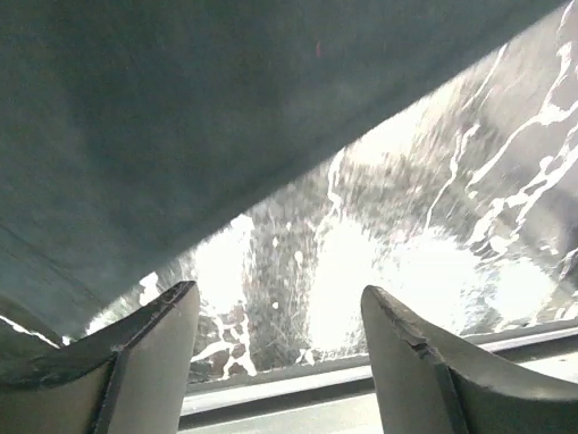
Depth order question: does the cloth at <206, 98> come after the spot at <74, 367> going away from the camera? yes
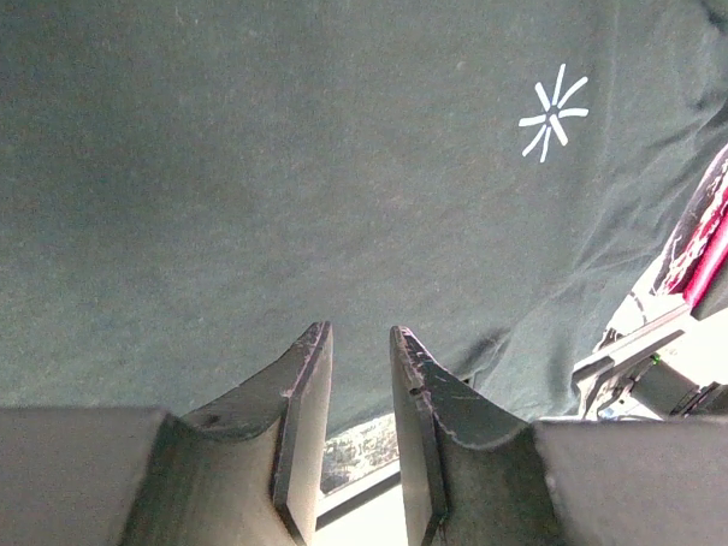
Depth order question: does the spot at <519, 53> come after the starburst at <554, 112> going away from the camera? no
